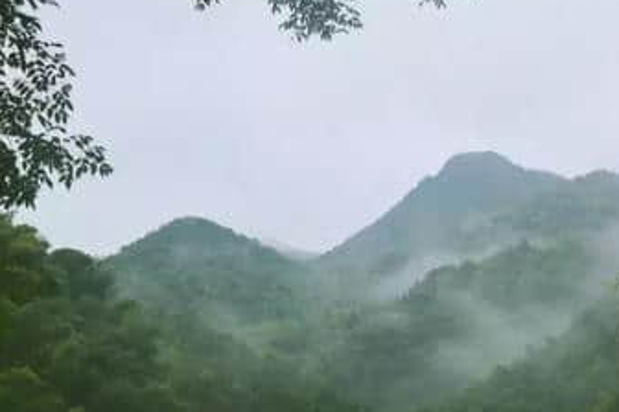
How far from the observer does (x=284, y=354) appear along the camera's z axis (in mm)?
58199

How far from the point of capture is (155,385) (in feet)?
132

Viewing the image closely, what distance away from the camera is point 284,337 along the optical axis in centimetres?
6004

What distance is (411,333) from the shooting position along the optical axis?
5692 centimetres

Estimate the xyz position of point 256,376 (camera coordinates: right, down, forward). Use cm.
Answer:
(-215, 699, 4950)

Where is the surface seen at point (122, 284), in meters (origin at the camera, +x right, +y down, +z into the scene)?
(-9.41, 3.97, 61.76)

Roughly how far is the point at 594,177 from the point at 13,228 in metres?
38.3

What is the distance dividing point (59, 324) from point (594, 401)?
17.8m

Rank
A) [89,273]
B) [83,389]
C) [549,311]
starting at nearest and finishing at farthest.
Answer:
[83,389] < [89,273] < [549,311]

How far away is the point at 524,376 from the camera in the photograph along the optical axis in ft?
150

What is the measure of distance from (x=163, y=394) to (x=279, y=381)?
815 centimetres

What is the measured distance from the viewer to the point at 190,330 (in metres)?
55.1

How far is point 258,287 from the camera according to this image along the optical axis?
218ft

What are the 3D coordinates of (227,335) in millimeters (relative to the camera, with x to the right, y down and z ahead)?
(-3733, 5943, 55378)

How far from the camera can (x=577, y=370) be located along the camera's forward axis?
44.3 metres

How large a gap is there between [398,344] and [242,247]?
1695 cm

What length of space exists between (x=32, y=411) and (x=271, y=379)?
46.2 ft

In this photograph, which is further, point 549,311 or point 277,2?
point 549,311

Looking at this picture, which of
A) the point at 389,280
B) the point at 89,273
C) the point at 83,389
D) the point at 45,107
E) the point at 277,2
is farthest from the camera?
the point at 389,280

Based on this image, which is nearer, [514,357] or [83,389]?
[83,389]

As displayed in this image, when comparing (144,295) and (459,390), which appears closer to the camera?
(459,390)

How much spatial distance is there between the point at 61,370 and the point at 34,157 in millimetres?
32140

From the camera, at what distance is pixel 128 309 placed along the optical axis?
1775 inches
